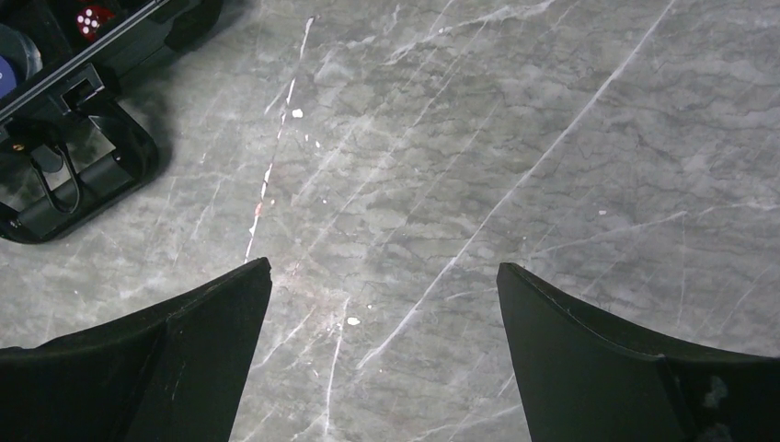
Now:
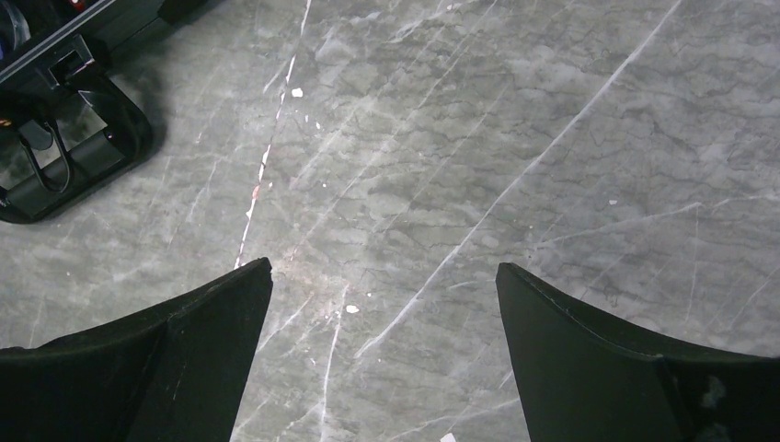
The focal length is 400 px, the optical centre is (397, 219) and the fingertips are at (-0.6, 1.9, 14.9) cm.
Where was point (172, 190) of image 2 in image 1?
[178, 209]
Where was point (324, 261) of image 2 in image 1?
[325, 274]
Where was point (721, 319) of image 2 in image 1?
[711, 323]
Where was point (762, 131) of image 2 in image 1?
[742, 142]
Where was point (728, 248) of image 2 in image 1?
[715, 254]
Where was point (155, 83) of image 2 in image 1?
[161, 107]
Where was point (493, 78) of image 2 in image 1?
[484, 96]
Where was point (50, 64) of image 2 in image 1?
[62, 92]
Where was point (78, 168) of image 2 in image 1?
[87, 190]
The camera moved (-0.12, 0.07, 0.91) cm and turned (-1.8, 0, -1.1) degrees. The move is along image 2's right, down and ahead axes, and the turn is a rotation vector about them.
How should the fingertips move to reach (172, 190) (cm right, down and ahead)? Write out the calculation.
Match in image 1: (178, 209)
Lens distortion: small
Without the rotation = (178, 209) rotated by (1.8, 0, 1.1) degrees = (178, 192)
Shift in x = 178 - 172 = 6 px, too small to triangulate
Depth by eye ≈ 27.2 cm
Right of the camera = (x - centre x) * depth / focal length = (172 - 397) * 27.2 / 400 = -15.3 cm
Down from the camera = (y - centre y) * depth / focal length = (190 - 219) * 27.2 / 400 = -2.0 cm
From the fingertips = (right, down, depth) - fingertips = (-15.3, -2.0, 27.2) - (-0.6, 1.9, 14.9) = (-14.7, -3.9, 12.3) cm
Would closing now pinch that exact spot? no
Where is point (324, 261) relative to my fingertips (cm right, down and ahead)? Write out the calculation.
Match in image 1: (325, 274)
Lens distortion: small
Without the rotation = (325, 274) rotated by (1.8, 0, 1.1) degrees = (324, 260)
Shift in y = 260 - 261 = -1 px, too small to triangulate
Depth by eye ≈ 26.1 cm
Right of the camera = (x - centre x) * depth / focal length = (324 - 397) * 26.1 / 400 = -4.8 cm
Down from the camera = (y - centre y) * depth / focal length = (261 - 219) * 26.1 / 400 = 2.7 cm
From the fingertips = (right, down, depth) - fingertips = (-4.8, 2.7, 26.1) - (-0.6, 1.9, 14.9) = (-4.2, 0.8, 11.2) cm
Would closing now pinch that exact spot? no
